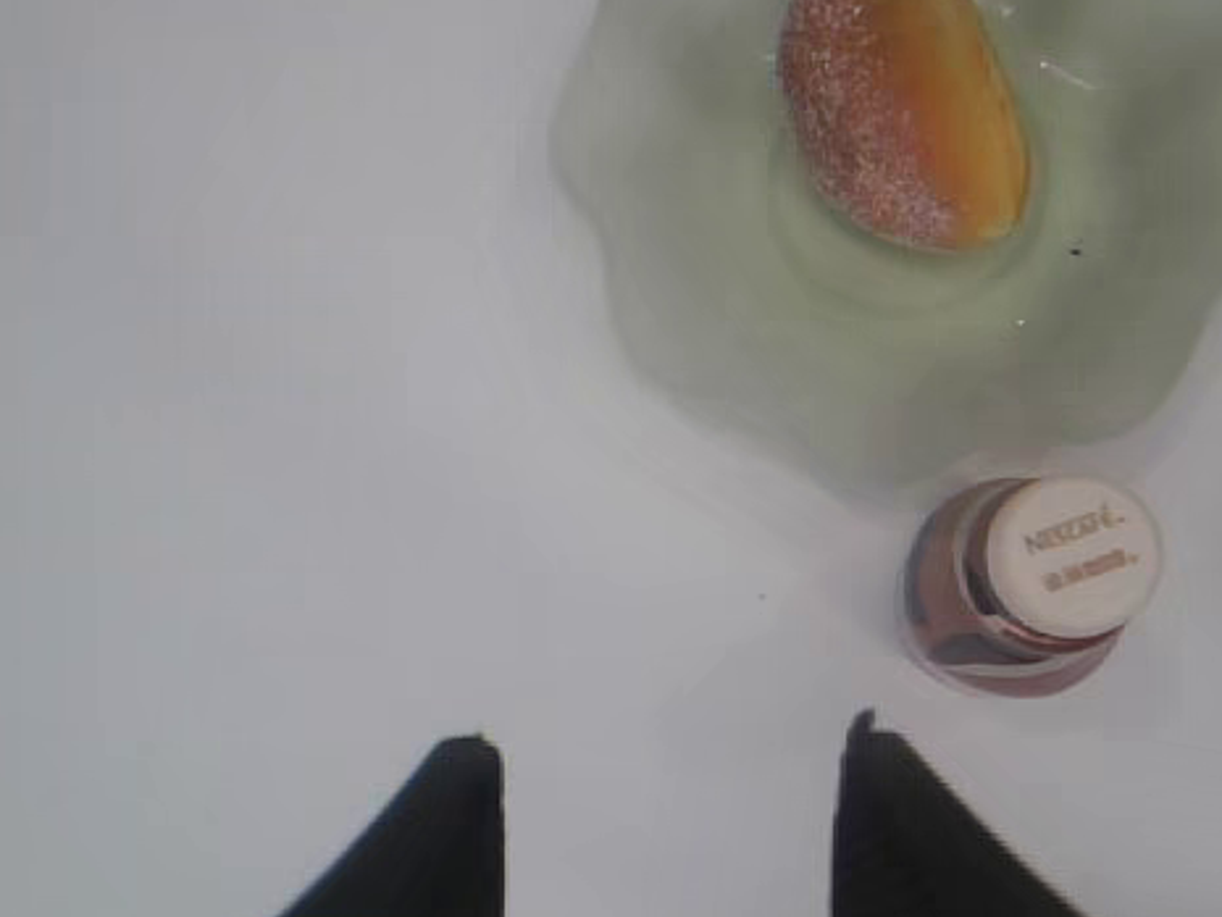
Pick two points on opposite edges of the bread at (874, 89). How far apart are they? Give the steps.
Actual span ≈ 6.1 cm
Endpoints: (793, 117), (992, 50)
Apparent span = √((992 − 793)² + (117 − 50)²) = 210 px
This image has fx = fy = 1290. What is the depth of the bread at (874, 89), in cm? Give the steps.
Distance = focal length × actual span ÷ apparent span = 1290 × 6.1 ÷ 210 = 37.5 cm
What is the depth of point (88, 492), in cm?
46.5
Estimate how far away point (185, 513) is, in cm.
45.8
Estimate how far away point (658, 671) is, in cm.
42.4
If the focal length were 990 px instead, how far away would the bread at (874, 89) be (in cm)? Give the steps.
Distance = focal length × actual span ÷ apparent span = 990 × 6.1 ÷ 210 = 28.8 cm
